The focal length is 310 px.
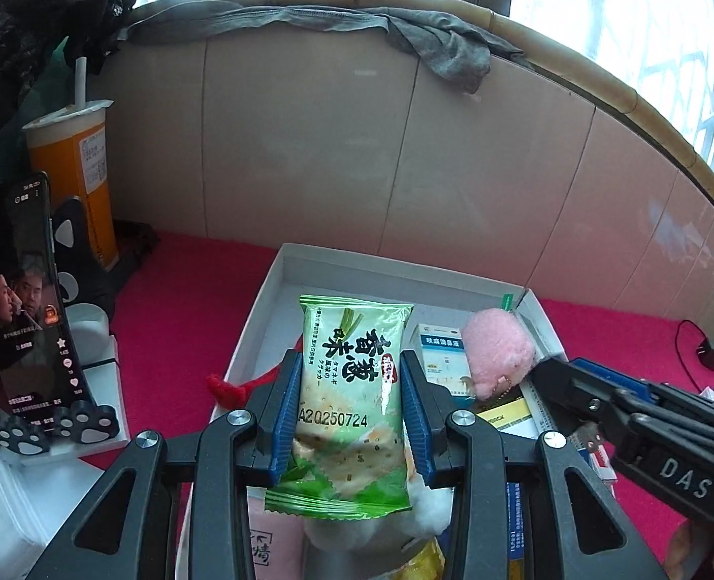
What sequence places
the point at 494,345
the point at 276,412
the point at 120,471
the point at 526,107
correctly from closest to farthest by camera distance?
the point at 120,471 → the point at 276,412 → the point at 494,345 → the point at 526,107

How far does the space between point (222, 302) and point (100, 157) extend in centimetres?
17.8

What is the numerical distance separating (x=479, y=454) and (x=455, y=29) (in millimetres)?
302

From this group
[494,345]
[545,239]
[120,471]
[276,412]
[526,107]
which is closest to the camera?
[120,471]

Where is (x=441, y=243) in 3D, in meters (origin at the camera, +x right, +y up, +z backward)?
(0.091, 0.051, -0.328)

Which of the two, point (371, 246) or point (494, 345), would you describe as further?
point (371, 246)

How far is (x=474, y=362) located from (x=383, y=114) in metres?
0.221

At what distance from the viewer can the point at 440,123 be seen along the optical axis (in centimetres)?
25.1

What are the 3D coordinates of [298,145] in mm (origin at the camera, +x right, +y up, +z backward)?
(-54, 136, -268)

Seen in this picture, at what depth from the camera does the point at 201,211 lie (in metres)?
0.309

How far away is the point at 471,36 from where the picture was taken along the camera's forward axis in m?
0.196

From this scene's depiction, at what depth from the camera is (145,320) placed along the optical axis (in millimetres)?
222

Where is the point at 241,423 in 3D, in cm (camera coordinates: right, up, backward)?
(-3.1, -3.6, -7.5)

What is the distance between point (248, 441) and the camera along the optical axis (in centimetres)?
7.4

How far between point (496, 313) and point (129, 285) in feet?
1.083

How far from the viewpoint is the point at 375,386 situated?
107 mm

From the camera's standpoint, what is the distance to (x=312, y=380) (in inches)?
4.28

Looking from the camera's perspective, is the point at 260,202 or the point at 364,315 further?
the point at 260,202

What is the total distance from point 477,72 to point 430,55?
0.137 feet

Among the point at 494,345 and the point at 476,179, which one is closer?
the point at 494,345

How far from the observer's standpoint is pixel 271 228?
32.3 centimetres

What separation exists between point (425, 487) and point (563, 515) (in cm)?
7.8

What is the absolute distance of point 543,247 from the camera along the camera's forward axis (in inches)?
12.76
